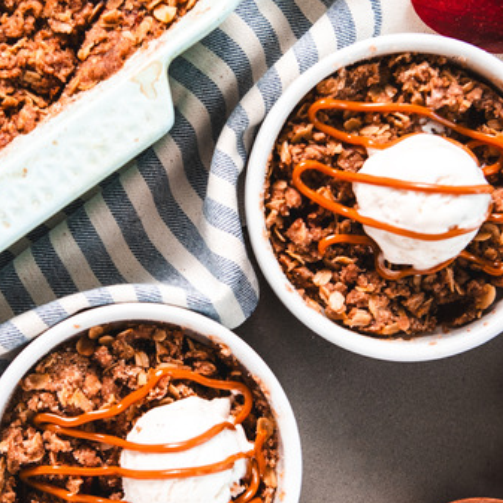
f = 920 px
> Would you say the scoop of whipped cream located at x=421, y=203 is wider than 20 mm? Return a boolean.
true
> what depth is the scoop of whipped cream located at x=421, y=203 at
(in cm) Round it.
The scoop of whipped cream located at x=421, y=203 sits about 26 cm away.
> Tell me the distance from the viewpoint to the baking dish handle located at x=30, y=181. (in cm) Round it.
Estimated at 25 cm.
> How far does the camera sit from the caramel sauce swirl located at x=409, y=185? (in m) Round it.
It's 0.26 m away.
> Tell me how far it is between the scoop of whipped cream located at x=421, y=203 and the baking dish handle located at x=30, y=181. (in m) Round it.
About 0.11 m.
